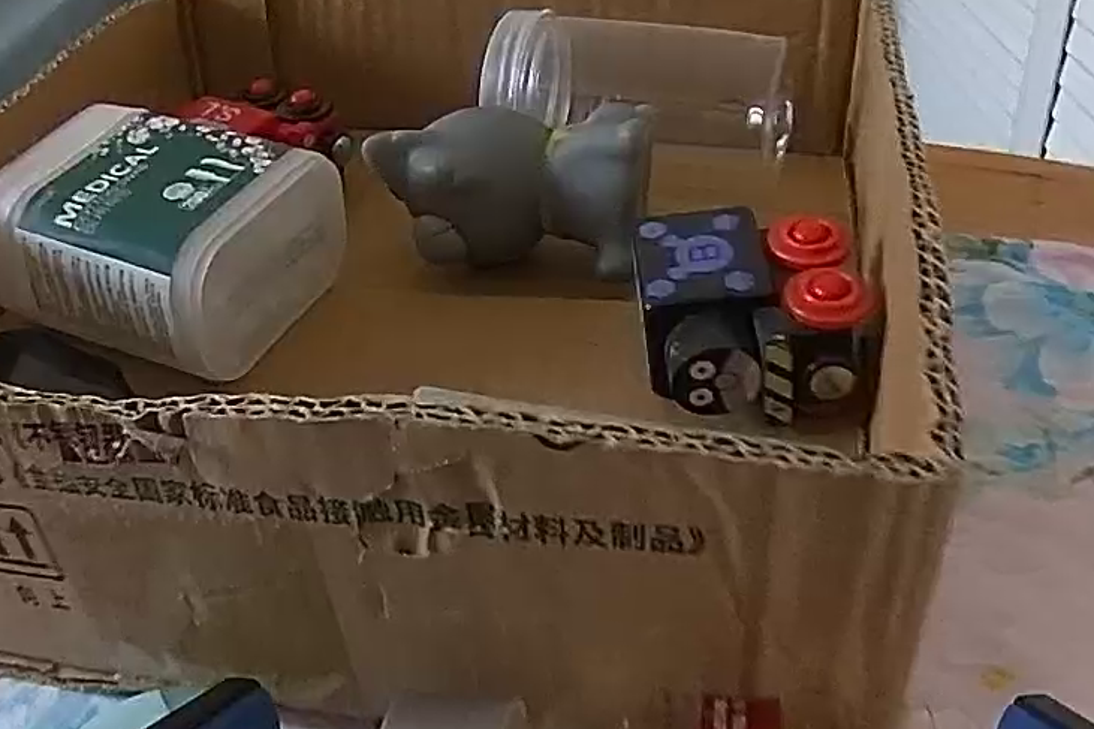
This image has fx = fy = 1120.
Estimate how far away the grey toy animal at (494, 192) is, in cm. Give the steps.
Real span ≈ 6.6 cm
Opposite edges: (392, 192), (644, 192)
Apparent span = 644 − 392 = 252 px
Distance from the camera = focal length × real span / apparent span = 1120 × 6.6 / 252 = 29.3 cm
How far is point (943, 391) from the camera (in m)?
0.167
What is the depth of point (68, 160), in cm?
26.0
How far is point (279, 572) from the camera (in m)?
0.177
